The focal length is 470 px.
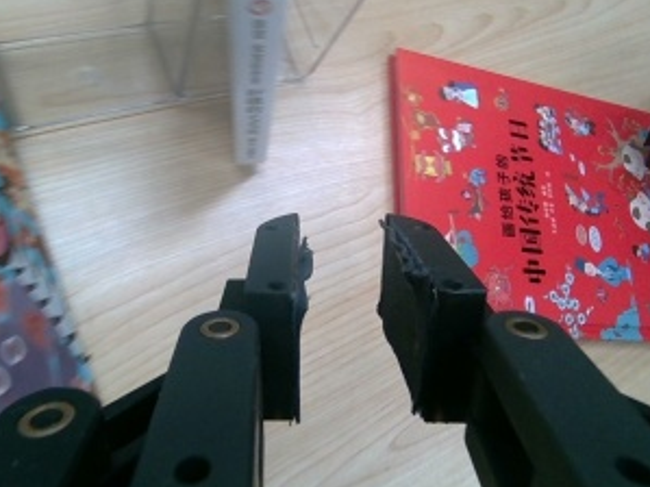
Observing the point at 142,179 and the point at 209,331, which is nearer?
the point at 209,331

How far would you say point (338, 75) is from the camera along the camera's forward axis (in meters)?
0.289

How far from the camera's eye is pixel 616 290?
0.321 metres

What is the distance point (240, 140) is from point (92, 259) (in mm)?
88

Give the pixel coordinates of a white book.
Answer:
(255, 75)

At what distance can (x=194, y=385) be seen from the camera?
60 mm

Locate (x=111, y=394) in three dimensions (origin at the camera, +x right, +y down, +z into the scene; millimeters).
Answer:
(-94, 67, 202)

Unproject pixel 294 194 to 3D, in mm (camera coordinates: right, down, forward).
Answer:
(-17, -27, 259)

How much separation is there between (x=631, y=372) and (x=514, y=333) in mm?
312

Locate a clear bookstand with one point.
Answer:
[105,61]

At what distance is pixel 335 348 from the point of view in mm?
248

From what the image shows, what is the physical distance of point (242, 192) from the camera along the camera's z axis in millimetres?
247

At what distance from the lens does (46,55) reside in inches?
8.83

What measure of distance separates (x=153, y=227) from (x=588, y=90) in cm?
34.3

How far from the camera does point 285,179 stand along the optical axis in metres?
0.259

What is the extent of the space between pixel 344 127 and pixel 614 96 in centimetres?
24.7

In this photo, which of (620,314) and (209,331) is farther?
(620,314)

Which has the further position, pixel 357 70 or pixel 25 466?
pixel 357 70

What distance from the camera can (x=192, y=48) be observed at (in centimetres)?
25.5

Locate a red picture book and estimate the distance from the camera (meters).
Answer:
(540, 205), 0.312 meters
